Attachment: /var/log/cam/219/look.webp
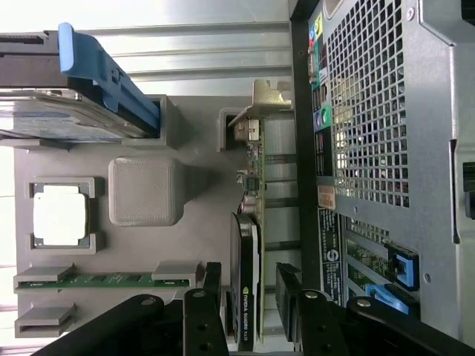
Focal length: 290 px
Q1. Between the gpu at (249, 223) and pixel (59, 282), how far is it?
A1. Around 16.8cm

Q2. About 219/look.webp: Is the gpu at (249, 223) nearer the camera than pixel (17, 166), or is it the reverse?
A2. The gpu at (249, 223)

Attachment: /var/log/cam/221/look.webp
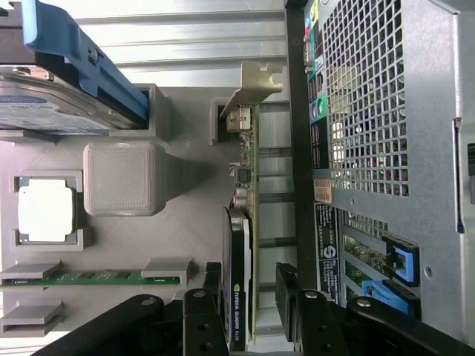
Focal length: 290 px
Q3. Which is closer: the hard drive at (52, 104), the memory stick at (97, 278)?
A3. The hard drive

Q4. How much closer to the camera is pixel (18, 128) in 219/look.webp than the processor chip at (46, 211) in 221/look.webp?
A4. 5.3cm

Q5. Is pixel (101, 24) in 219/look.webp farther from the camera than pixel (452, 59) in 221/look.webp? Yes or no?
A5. Yes

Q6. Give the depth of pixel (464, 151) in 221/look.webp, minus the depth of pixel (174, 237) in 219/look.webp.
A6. -16.9cm

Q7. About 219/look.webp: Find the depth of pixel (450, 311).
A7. Around 10.4cm

